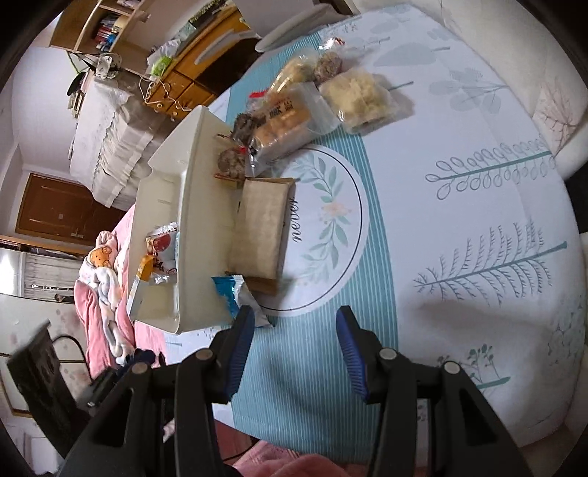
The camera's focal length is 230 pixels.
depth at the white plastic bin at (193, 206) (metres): 0.23
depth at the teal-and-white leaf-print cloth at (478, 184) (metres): 0.14
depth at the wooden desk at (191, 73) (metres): 0.83
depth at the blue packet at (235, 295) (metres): 0.22
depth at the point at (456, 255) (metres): 0.15
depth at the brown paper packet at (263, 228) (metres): 0.24
